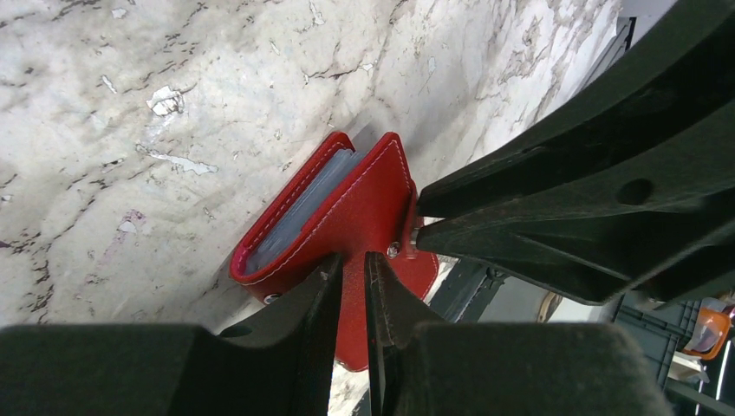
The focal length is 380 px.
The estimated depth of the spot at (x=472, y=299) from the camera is 13.9 in.
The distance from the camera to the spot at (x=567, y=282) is 6.1 in.
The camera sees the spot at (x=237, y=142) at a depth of 4.7 in.
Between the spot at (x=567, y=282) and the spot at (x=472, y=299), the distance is 8.0 in.
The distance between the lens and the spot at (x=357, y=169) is 5.6 in.
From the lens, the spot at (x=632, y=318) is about 86.4 in away.
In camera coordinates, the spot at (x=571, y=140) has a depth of 5.4 in.
